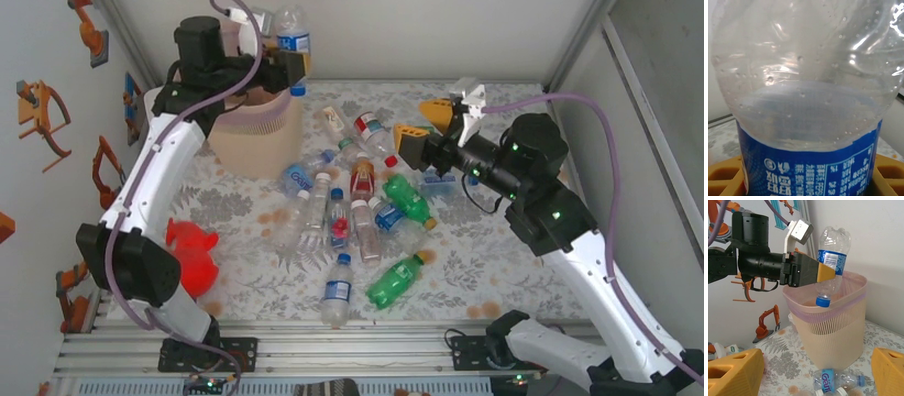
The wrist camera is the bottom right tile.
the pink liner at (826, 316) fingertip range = 341 millimeters.
